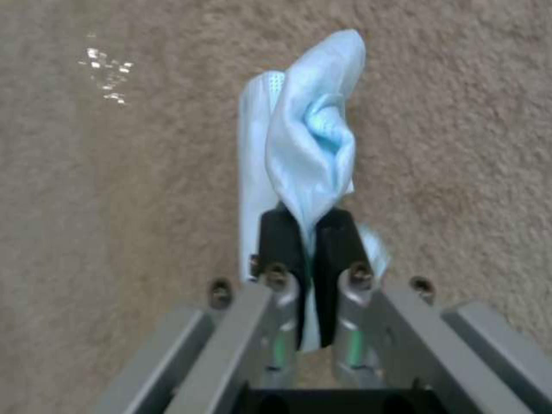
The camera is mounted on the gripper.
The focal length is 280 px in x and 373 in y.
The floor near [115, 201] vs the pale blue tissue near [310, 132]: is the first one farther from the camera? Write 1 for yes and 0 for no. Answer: 1
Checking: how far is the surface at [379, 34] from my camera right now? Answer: 14.5 centimetres
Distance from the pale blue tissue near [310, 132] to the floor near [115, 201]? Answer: 11.7 centimetres
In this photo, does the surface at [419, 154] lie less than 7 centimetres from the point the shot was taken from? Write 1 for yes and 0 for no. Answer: 0
